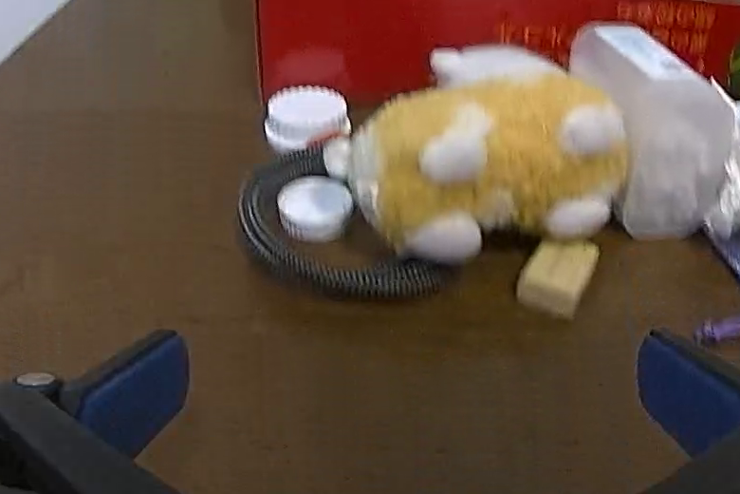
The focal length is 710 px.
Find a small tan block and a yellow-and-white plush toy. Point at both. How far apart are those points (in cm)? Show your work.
Small tan block: pixel (559, 276), depth ≈ 24.8 cm
Yellow-and-white plush toy: pixel (497, 162), depth ≈ 23.6 cm
Offset in the image plane ≈ 4.7 cm
Depth offset = 24.8 - 23.6 = 1.2 cm
Total distance = √(offset in the image plane² + depth offset²) = √(4.7² + 1.2²) = 4.9 cm
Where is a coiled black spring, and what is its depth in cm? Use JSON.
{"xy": [317, 257], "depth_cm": 26.9}
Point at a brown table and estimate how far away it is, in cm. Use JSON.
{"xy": [61, 134], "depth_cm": 33.8}
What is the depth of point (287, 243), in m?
0.274
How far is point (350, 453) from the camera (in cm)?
19.7
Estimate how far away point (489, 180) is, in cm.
23.6
